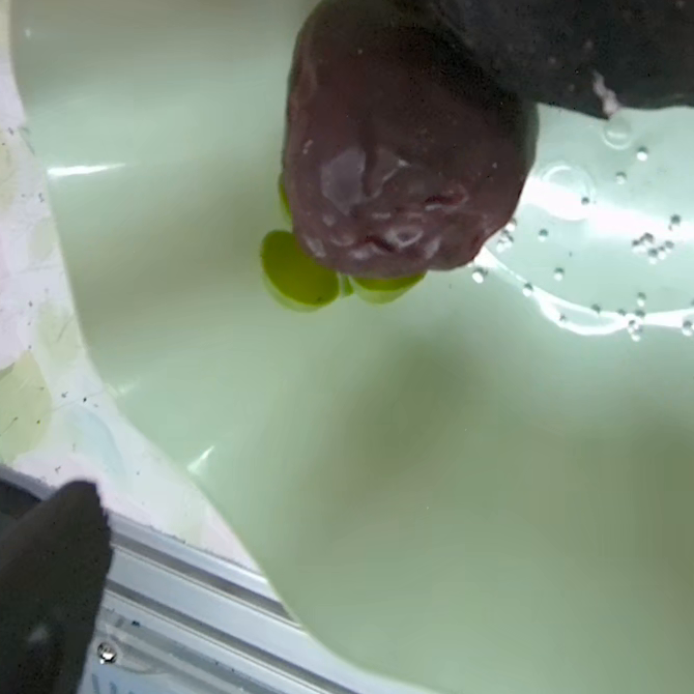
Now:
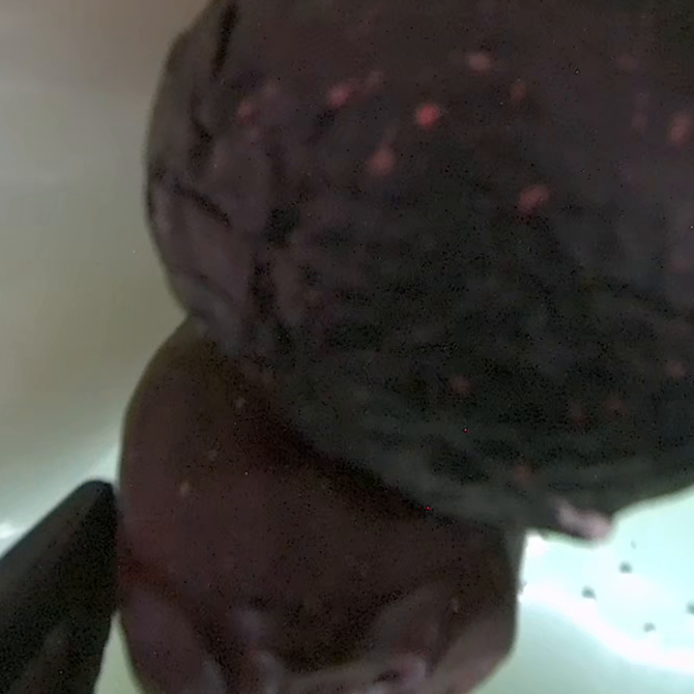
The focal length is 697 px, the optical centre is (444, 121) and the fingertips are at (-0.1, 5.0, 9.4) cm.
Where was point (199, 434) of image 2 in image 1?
[368, 31]
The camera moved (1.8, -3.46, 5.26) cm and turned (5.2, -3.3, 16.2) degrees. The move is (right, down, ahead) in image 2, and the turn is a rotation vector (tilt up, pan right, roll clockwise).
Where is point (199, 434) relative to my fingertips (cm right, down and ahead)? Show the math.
Same point in image 1: (368, 31)
Lens distortion: small, but non-square pixels can throw off triangulation
Depth ~ 7.6 cm
Right of the camera ~ -2.7 cm
Down from the camera ~ 3.2 cm
From the fingertips = (right, down, depth) - fingertips = (-2.7, 3.2, 7.6) - (-0.1, 5.0, 9.4) = (-2.6, -1.8, -1.8) cm
Is that point where the fingertips would close? no
